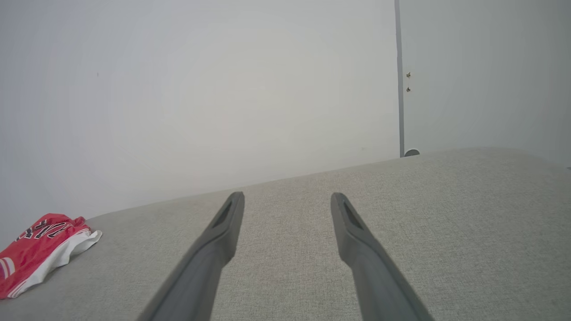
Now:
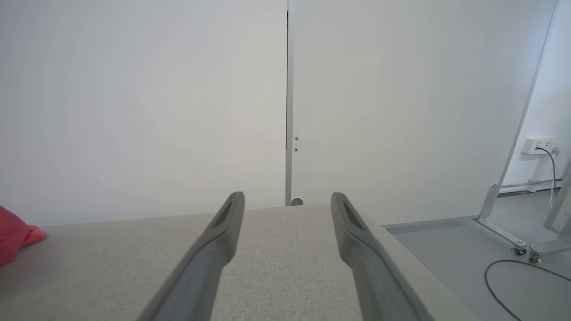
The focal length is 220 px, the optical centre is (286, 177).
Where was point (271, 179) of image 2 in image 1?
[380, 129]
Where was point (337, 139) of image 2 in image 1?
[465, 63]
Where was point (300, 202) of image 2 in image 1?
[417, 153]
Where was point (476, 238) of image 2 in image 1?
out of view
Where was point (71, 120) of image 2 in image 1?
[187, 104]
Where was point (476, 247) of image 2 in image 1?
out of view
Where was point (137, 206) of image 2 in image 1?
[251, 174]
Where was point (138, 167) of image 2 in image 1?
[247, 137]
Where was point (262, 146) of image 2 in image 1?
[367, 91]
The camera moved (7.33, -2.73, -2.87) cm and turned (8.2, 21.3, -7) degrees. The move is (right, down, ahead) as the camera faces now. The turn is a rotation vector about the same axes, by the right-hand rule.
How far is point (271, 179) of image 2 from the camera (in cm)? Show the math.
Same point in image 1: (380, 129)
Lens distortion: small
Without the rotation = (380, 129) rotated by (-8.2, -21.3, 7) degrees = (295, 170)
Parallax in x = 295 - 271 = 24 px
Pixels from centre = 295 - 286 = 9 px
Depth = (focal length * move right - pixels from centre * move ahead) / parallax = (220 * 7.33 - 9 * (-2.87)) / 24 = (1612.6 - (-25.83)) / 24 = 1638.43 / 24 = 68.3 cm
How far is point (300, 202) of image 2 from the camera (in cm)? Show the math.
Same point in image 1: (417, 153)
Lens distortion: small
Without the rotation = (417, 153) rotated by (-8.2, -21.3, 7) degrees = (323, 195)
Parallax in x = 323 - 300 = 23 px
Pixels from centre = 323 - 286 = 37 px
Depth = (focal length * move right - pixels from centre * move ahead) / parallax = (220 * 7.33 - 37 * (-2.87)) / 23 = (1612.6 - (-106.19)) / 23 = 1718.79 / 23 = 74.7 cm
